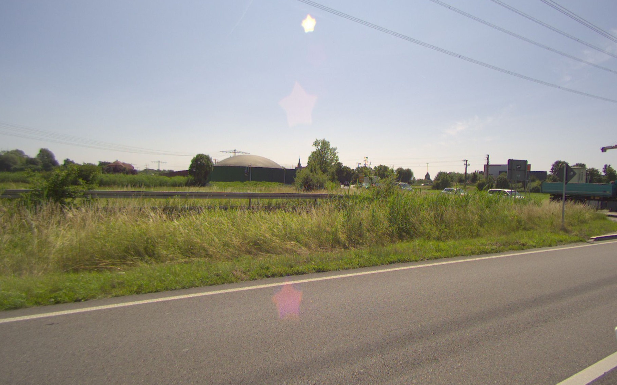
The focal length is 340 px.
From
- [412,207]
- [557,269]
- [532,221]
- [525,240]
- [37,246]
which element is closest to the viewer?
[37,246]

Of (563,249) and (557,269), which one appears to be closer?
(557,269)

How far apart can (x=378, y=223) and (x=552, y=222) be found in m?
8.19

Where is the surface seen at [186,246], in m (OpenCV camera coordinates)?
(-2.71, 1.16, 7.43)

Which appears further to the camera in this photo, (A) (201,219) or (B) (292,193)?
(B) (292,193)

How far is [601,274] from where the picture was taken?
254 inches

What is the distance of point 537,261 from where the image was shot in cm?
771

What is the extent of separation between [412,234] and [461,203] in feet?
11.3

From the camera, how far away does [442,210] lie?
40.8 feet

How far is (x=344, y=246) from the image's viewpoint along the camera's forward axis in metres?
9.61

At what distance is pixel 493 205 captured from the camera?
16180mm

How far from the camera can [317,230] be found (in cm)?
938

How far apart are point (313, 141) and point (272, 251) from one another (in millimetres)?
68316

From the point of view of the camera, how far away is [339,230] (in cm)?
1036

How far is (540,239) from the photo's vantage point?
10895 mm

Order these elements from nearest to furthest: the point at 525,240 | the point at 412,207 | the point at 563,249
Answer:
the point at 563,249
the point at 525,240
the point at 412,207

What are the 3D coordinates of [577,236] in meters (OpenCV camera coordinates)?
(9.69, 1.51, 12.09)

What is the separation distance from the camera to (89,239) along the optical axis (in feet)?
21.4

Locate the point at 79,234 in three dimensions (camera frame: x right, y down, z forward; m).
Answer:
(-4.65, 0.82, 6.79)

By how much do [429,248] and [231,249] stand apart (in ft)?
16.6

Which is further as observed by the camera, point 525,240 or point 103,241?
point 525,240

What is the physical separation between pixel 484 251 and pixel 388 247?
108 inches

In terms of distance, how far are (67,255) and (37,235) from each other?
807mm
